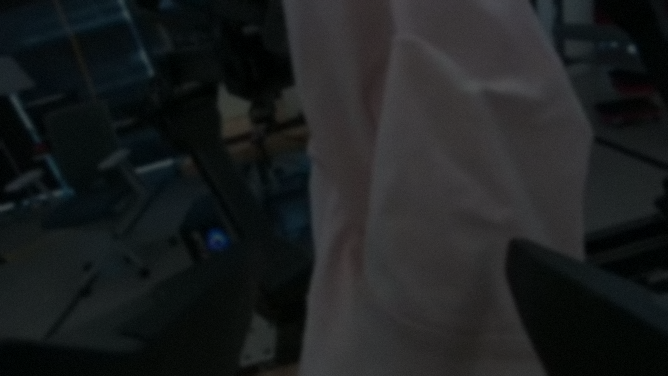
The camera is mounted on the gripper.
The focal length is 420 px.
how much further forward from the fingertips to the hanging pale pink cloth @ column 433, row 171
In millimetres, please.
21

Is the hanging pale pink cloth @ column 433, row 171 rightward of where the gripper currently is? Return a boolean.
True

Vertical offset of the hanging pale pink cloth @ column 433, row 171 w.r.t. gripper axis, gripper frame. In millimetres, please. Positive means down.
-17

